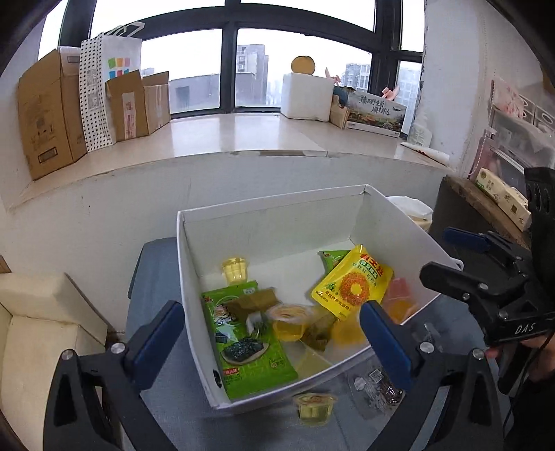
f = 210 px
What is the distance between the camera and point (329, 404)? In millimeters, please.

about 160 mm

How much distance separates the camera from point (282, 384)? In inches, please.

about 7.3 in

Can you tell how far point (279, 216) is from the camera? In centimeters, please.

about 28.4 cm

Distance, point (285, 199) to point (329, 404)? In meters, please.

about 0.247 m

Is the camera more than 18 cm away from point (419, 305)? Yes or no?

yes

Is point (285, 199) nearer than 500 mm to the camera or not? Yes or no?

yes

